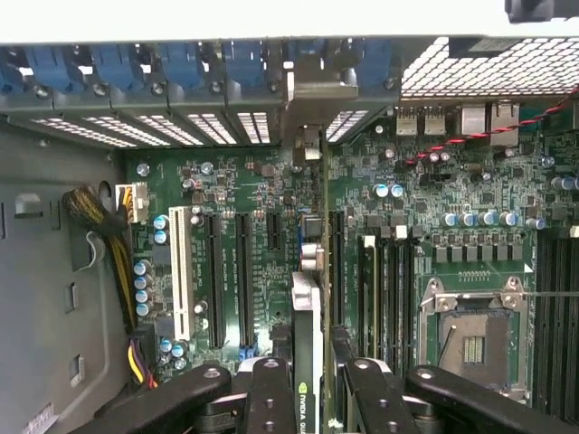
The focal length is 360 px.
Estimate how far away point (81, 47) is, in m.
0.117
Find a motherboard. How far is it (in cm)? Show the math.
Pixel: (432, 232)
Edges: (134, 254), (539, 258)
Span in pixels = sqrt((539 - 134)^2 + (258 - 254)^2) = 405 px
Actual span: about 27.7 cm
Distance = focal length * actual span / span in pixels = 360 * 27.7 / 405 = 24.6 cm
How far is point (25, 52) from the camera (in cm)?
10.8
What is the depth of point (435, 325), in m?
0.245
